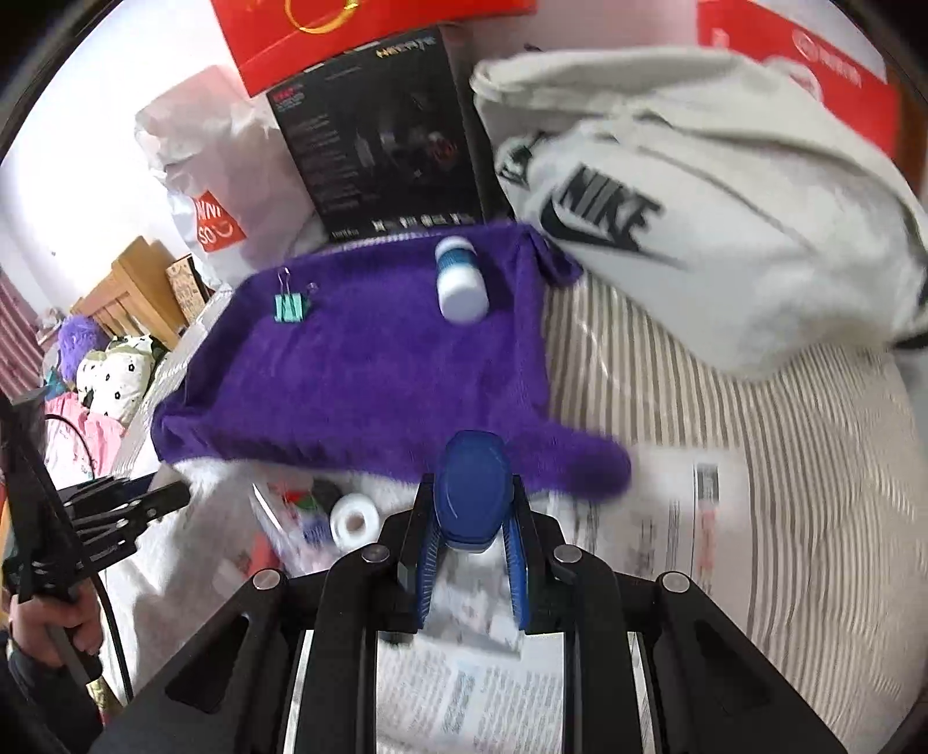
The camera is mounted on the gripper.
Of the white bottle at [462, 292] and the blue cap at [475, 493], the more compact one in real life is the blue cap.
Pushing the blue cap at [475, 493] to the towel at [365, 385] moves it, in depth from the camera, farther
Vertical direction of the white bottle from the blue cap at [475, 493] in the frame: up
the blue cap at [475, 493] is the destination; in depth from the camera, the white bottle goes closer
